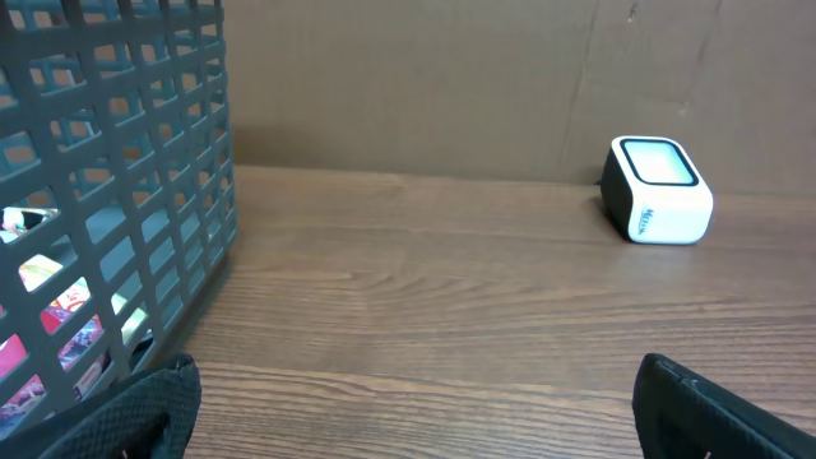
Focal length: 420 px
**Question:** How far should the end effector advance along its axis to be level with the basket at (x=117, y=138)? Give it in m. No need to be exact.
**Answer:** 0.12

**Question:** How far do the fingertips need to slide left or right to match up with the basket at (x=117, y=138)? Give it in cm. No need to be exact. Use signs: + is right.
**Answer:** -14

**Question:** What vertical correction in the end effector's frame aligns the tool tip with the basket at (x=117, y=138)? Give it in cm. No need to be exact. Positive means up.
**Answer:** 3

